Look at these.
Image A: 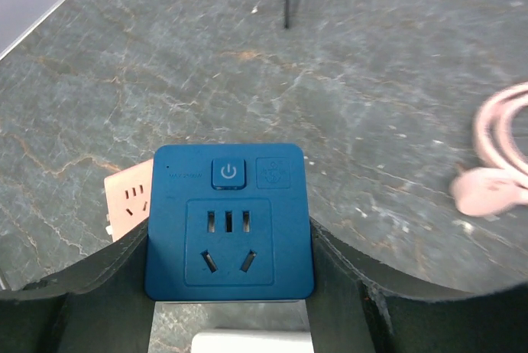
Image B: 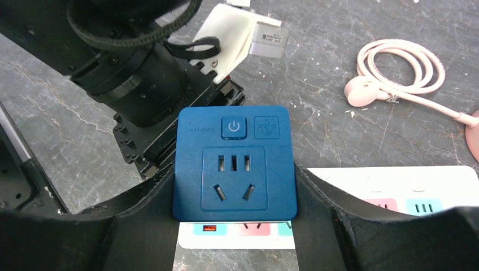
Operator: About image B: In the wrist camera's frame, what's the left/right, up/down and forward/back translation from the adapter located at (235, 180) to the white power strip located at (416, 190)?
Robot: right 179 millimetres, down 33 millimetres, forward 126 millimetres
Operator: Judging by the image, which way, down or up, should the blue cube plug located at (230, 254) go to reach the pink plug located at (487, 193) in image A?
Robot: up
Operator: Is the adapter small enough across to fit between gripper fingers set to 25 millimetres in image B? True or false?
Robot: false
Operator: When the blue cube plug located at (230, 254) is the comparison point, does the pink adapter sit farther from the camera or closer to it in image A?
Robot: farther
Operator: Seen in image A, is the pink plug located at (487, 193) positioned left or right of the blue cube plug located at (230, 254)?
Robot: right
